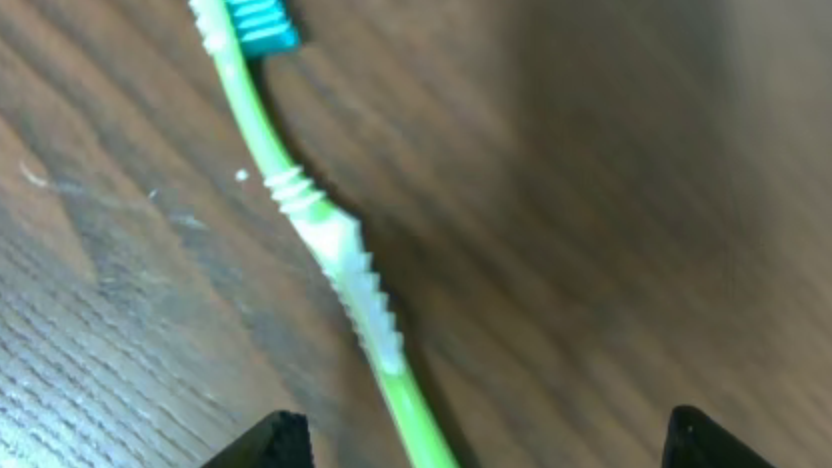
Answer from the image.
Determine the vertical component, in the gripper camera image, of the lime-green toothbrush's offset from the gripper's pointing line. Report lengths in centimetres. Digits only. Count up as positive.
4.8
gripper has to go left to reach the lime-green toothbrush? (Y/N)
Y
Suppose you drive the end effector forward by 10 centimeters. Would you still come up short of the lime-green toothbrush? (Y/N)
N
